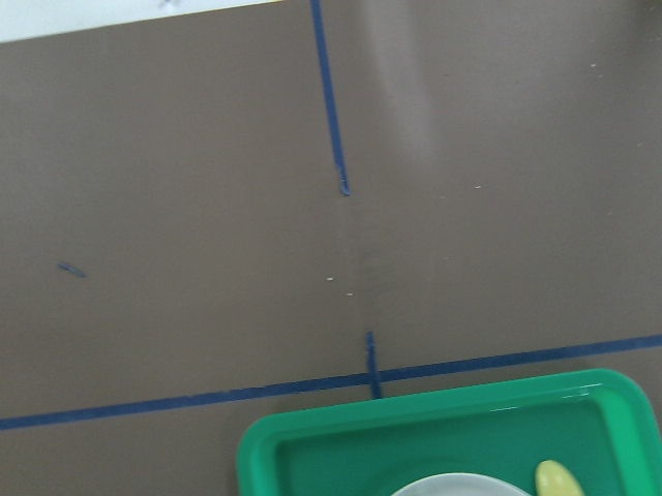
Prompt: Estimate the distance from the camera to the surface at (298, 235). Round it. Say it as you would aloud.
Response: forty-six centimetres

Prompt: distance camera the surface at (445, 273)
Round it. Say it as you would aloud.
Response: forty-four centimetres

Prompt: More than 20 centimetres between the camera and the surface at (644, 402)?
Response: yes

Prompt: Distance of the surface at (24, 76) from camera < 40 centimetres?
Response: no

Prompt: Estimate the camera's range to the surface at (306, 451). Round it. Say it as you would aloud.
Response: forty-two centimetres

